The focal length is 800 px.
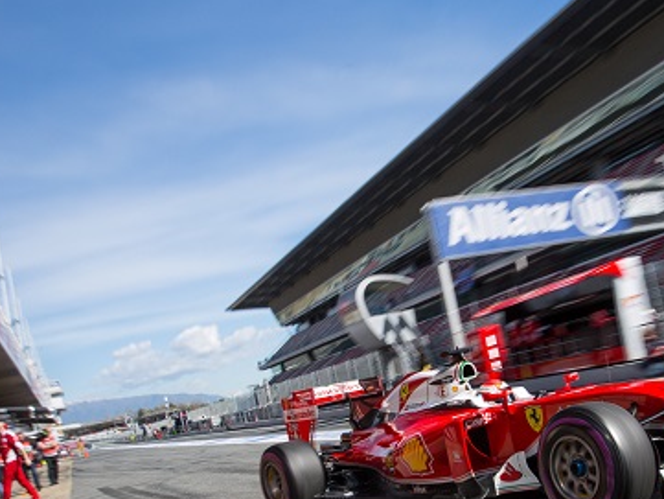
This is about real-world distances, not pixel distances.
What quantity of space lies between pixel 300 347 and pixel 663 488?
56.9m

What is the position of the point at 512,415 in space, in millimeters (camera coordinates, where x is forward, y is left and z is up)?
(5730, -1322, -1217)

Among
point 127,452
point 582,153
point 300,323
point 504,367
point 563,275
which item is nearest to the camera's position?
point 504,367

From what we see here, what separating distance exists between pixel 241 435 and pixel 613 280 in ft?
68.4

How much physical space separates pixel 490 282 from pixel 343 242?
2058 cm

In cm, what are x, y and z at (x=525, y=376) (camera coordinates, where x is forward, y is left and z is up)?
(1829, -453, -298)

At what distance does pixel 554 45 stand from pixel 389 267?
2044 centimetres

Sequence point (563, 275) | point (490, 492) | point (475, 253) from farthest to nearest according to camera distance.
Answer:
point (563, 275) → point (475, 253) → point (490, 492)

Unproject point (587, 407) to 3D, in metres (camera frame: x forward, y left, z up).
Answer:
(4.43, -1.46, -0.91)

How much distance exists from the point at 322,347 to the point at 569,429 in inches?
2118

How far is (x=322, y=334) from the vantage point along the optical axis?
5530cm

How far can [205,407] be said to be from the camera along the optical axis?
68907 millimetres

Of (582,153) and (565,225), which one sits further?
(582,153)

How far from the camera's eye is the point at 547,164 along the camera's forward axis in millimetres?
28465

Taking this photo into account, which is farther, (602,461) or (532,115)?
(532,115)

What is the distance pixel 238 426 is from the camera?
5003cm

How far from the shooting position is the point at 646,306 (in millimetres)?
15568

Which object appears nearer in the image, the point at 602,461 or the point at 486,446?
the point at 602,461

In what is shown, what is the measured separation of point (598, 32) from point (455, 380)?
22.2 metres

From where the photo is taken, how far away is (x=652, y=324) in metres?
15.6

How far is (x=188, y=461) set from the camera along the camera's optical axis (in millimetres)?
19556

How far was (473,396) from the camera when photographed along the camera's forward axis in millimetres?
6215

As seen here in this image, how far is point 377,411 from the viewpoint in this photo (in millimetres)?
7911
